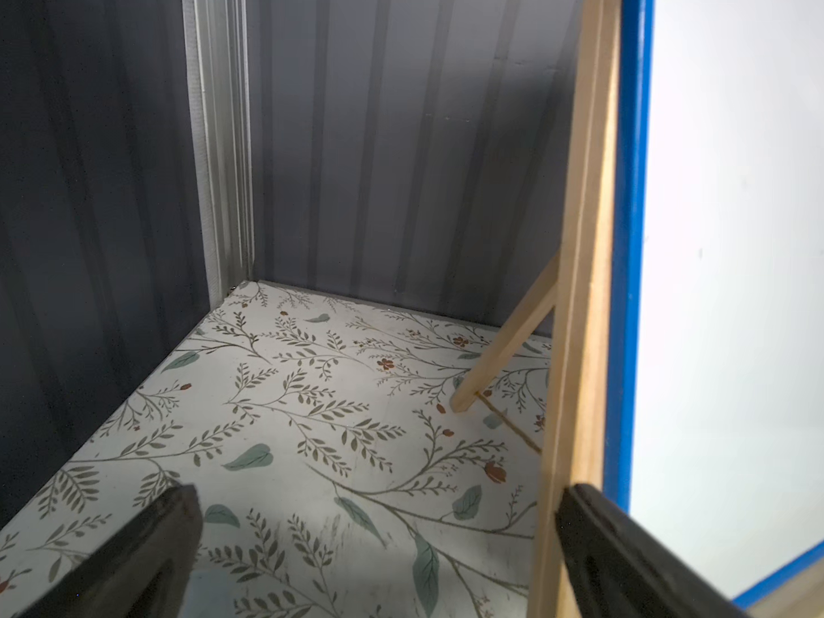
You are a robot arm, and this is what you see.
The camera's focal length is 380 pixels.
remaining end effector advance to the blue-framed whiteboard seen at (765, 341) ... 4.9 centimeters
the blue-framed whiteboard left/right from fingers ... right by 13.7 centimeters
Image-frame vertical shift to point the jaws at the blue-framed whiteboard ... up
